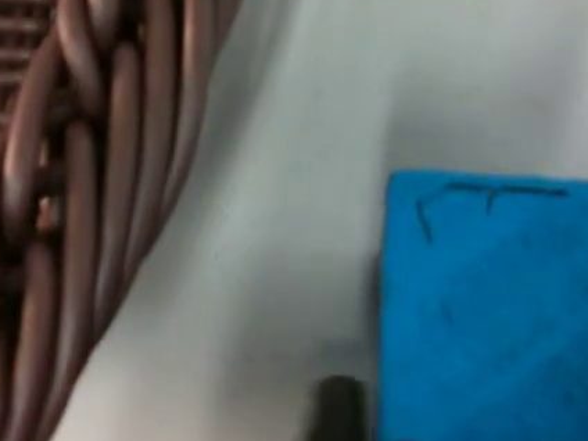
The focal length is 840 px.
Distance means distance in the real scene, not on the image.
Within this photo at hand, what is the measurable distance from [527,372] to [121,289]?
42 mm

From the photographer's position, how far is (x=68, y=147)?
0.256 feet

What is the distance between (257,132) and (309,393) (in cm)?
4.6

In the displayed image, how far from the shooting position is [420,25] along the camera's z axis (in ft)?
0.496

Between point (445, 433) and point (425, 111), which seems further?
point (425, 111)

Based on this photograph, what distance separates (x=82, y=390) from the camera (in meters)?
0.141

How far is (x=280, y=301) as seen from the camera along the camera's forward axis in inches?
5.57

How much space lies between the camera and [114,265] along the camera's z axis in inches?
3.06

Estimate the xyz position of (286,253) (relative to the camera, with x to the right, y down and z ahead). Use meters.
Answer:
(-0.001, 0.006, 0.143)

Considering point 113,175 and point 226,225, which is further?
point 226,225

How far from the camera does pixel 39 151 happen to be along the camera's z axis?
3.08 inches

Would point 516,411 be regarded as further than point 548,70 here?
No

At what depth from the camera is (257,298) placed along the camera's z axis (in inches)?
5.59

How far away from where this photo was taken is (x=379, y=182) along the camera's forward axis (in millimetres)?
145

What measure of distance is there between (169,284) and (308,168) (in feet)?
0.102

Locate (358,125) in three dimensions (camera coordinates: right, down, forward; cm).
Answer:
(1.1, -1.7, 14.8)
